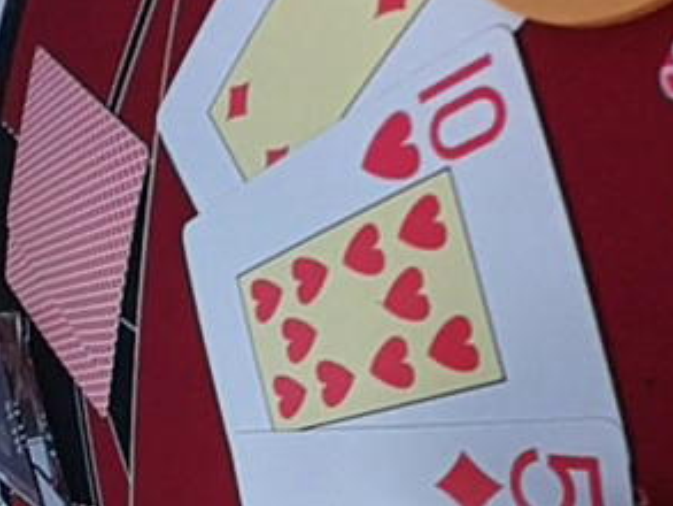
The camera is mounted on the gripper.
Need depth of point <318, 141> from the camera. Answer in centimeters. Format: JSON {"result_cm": 13.2}
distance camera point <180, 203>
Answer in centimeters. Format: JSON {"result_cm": 16.7}
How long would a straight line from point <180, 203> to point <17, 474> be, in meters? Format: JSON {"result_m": 0.135}
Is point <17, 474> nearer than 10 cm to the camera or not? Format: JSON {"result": false}
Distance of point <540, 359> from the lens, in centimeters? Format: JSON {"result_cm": 10.0}
